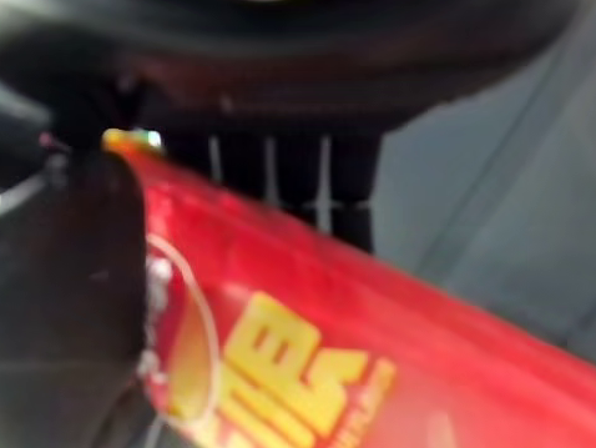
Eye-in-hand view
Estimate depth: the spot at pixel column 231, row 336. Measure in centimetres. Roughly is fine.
8 centimetres.

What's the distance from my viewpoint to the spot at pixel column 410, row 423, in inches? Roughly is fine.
3 inches.

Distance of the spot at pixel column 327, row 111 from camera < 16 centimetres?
Yes.

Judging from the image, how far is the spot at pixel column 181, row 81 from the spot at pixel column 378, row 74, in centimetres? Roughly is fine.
3 centimetres.

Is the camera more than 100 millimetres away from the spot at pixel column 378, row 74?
No.

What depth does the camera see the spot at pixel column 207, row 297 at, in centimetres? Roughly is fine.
8 centimetres.

